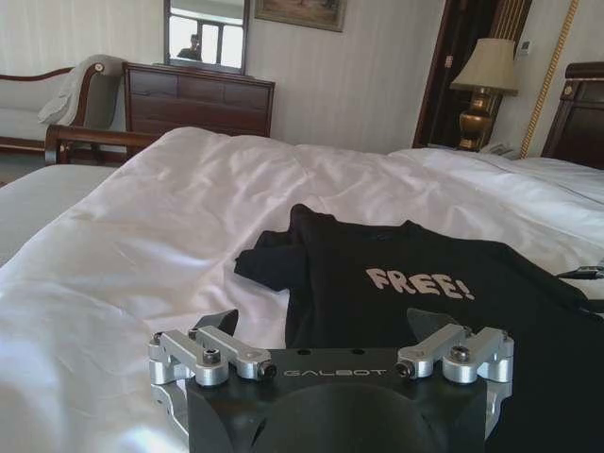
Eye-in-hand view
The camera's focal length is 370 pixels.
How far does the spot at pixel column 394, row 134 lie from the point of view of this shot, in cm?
I'd estimate 382.7 centimetres.
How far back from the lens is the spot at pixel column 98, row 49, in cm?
I'd estimate 308.8 centimetres.
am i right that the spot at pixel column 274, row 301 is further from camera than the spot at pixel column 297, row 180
Nope
